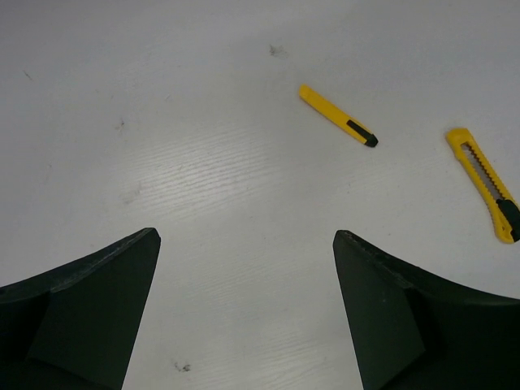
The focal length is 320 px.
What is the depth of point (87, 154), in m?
0.35
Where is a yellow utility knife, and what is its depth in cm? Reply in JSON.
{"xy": [502, 206], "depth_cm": 31.3}
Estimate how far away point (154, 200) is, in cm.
34.5
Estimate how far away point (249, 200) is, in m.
0.34
